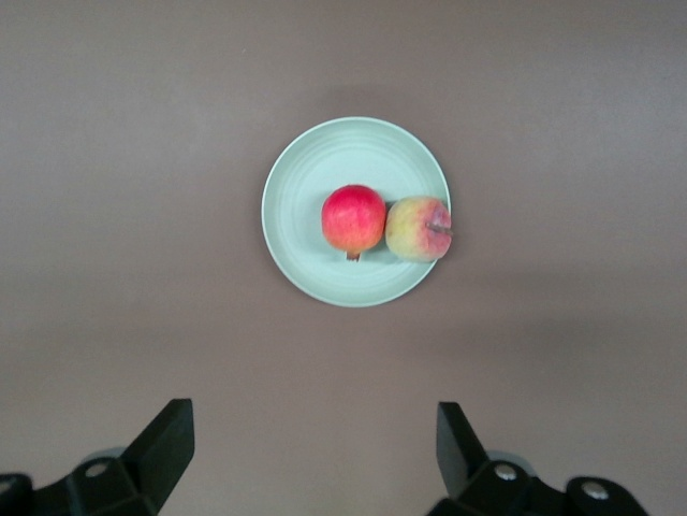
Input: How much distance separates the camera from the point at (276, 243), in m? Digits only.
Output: 0.510
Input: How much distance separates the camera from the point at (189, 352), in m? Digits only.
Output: 0.558
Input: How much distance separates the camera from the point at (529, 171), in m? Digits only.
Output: 0.500
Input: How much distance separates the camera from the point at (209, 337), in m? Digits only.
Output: 0.553
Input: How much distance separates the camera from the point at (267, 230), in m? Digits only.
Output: 0.504
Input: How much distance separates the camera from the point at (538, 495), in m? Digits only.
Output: 0.101
